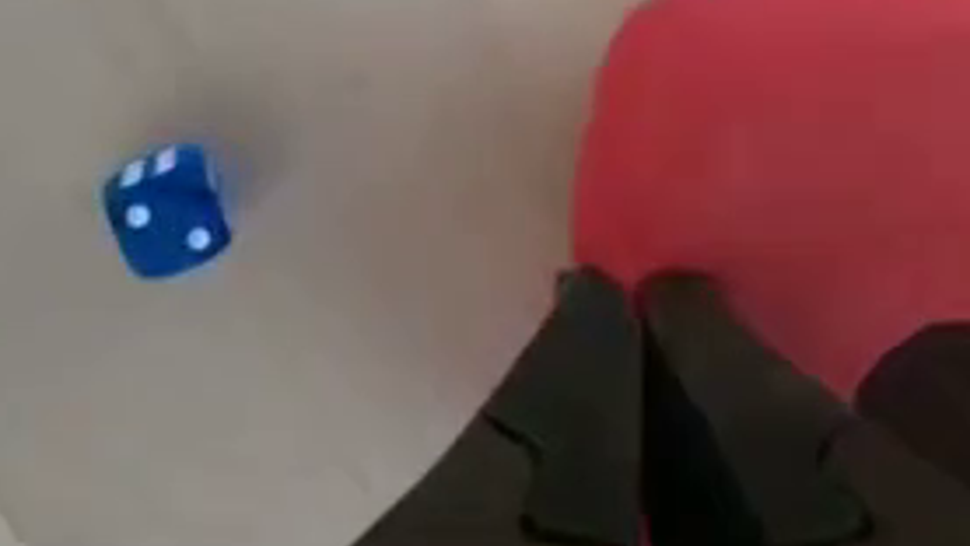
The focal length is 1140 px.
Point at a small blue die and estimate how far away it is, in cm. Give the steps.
Location: (162, 190)
Endpoints: (147, 156), (184, 269)
Span in the image = √((184 - 147)² + (269 - 156)²) = 119 px
True span ≈ 1.6 cm
Depth = focal length × true span / span in the image = 1140 × 1.6 / 119 = 15.3 cm
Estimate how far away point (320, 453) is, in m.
0.177
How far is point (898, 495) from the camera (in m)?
0.064
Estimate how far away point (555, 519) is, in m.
0.062
